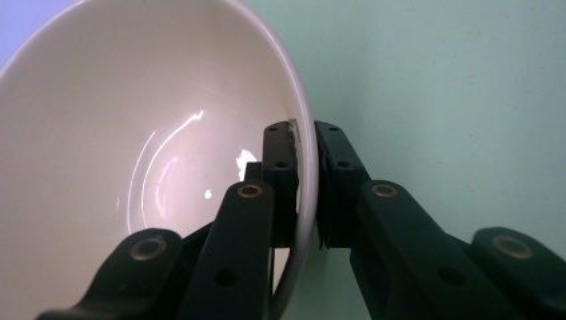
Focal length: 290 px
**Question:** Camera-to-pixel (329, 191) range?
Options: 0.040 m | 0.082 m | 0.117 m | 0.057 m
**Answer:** 0.082 m

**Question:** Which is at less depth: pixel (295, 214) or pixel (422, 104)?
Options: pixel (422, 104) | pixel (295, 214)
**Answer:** pixel (295, 214)

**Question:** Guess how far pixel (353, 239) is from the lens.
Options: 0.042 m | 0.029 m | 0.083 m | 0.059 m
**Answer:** 0.083 m

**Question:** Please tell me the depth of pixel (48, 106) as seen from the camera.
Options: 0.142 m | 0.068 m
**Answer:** 0.142 m

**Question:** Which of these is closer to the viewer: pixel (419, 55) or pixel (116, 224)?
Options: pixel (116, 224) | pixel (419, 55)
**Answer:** pixel (419, 55)

